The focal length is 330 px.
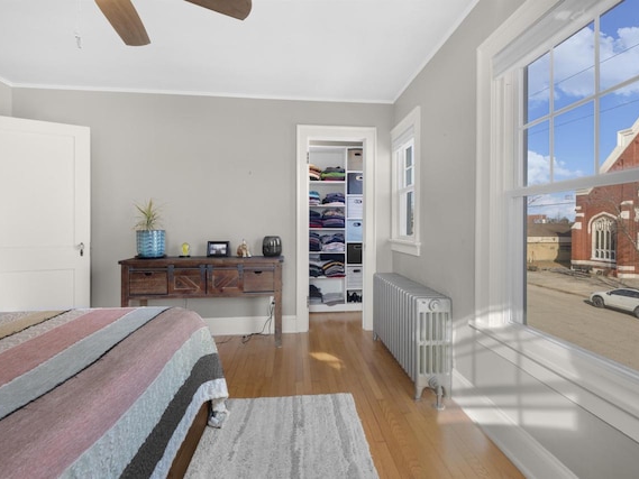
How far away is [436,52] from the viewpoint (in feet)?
7.85

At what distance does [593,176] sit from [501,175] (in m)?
0.53

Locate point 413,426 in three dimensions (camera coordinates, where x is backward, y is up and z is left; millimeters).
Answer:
(-1788, -1032, -522)

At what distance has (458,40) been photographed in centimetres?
207

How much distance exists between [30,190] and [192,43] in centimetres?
190

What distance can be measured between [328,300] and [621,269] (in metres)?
3.29

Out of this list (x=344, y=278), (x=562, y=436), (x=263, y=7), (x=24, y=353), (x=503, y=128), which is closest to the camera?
(x=24, y=353)

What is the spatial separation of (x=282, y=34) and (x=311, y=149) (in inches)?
84.2

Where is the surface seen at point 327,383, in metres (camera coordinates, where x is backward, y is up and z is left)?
(-2.30, -1.01, -0.06)

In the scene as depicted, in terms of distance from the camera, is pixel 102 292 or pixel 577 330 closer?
pixel 577 330

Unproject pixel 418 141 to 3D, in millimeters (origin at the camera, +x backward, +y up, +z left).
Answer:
(-2647, 798, -810)

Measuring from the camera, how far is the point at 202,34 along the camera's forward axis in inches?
90.8

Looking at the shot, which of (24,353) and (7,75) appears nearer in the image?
(24,353)

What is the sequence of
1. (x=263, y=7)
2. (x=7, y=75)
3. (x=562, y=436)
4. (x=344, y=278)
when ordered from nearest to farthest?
1. (x=562, y=436)
2. (x=263, y=7)
3. (x=7, y=75)
4. (x=344, y=278)

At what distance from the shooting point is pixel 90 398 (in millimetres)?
813

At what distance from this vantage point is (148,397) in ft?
3.39

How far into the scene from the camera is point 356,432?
5.64 ft

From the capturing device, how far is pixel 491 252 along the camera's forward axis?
175 cm

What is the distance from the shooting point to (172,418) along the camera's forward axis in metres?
1.20

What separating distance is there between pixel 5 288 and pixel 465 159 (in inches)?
148

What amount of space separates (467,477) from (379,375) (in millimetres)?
997

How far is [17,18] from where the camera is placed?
218 cm

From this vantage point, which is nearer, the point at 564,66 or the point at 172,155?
the point at 564,66
